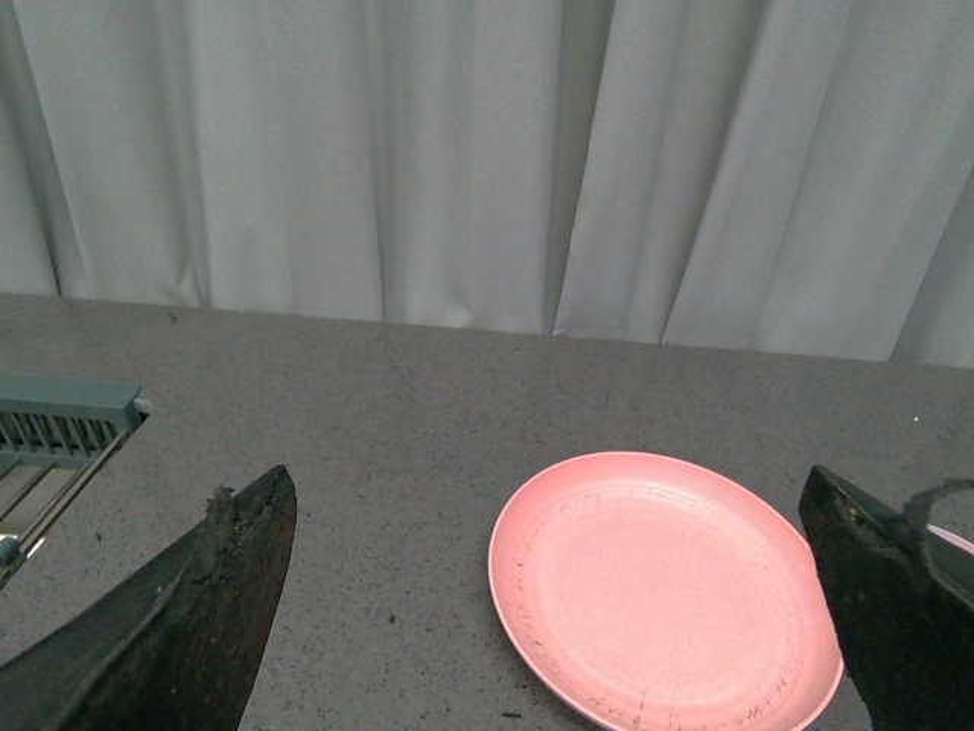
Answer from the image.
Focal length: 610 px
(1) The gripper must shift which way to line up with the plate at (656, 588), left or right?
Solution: right
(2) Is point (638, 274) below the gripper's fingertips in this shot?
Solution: no
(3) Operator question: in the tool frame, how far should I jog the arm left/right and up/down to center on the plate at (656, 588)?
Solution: right: 4.2 in; down: 10.5 in
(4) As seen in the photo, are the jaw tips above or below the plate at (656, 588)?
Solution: above
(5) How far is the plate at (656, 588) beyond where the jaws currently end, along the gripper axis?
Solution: 8.1 in
